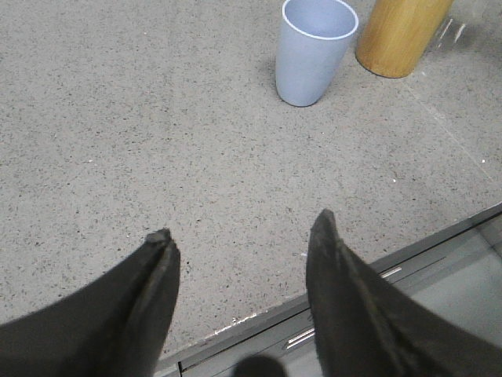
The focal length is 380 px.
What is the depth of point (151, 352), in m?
0.09
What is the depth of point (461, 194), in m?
0.41
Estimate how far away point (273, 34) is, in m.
0.53
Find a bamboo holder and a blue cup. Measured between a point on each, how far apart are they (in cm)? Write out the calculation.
Bamboo holder: at (401, 27), depth ≈ 45.1 cm
Blue cup: at (318, 27), depth ≈ 43.1 cm
Gap across the image ≈ 10.1 cm
Depth gap = 45.1 − 43.1 = 2.0 cm
Distance = √(gap across the image² + depth gap²) = √(10.1² + 2.0²) = 10.3 cm
